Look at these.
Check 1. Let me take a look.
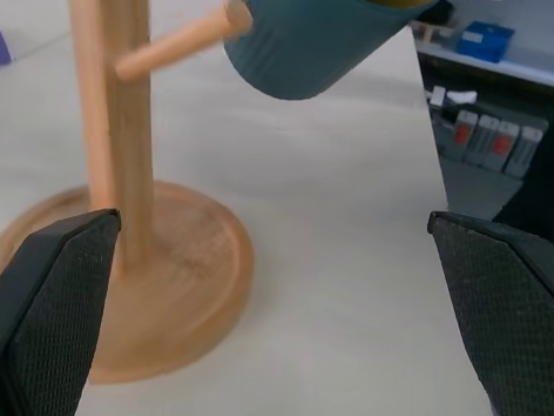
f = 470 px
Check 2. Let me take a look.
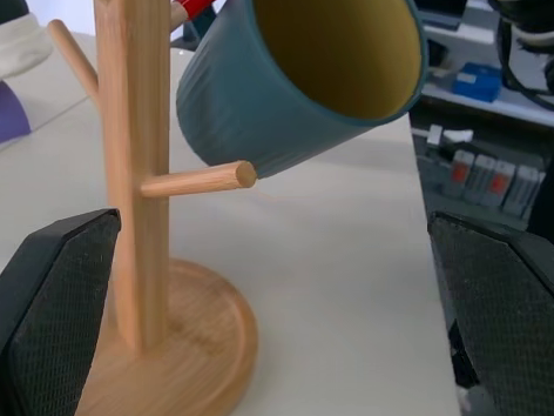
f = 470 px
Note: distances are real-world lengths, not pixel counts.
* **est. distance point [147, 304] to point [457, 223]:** 172mm
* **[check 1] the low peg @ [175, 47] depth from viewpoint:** 132mm
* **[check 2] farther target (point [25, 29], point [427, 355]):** Point [25, 29]
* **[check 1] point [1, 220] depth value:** 248mm
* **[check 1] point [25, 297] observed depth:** 62mm
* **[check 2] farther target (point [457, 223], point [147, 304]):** Point [147, 304]
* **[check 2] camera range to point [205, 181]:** 155mm
